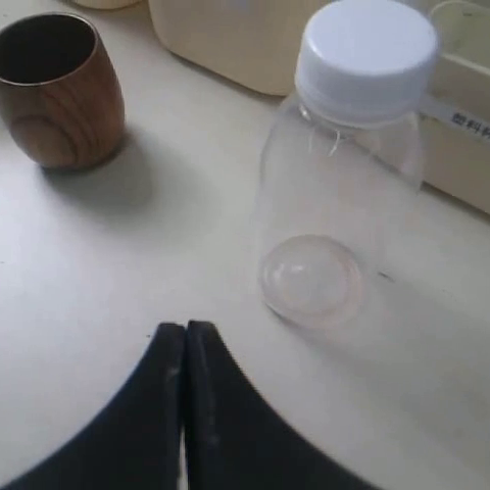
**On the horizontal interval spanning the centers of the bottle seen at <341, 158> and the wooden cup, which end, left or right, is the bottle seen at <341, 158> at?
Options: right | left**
right

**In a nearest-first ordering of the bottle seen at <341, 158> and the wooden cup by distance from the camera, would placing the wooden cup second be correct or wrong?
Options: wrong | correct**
correct

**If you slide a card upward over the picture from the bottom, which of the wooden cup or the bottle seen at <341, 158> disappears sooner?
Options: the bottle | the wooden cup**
the bottle

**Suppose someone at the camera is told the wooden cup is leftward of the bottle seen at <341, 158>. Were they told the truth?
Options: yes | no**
yes

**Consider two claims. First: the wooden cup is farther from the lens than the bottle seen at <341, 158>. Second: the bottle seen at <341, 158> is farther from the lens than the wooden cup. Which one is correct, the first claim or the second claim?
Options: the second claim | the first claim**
the first claim

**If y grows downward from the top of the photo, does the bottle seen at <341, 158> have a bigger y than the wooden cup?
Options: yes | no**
yes

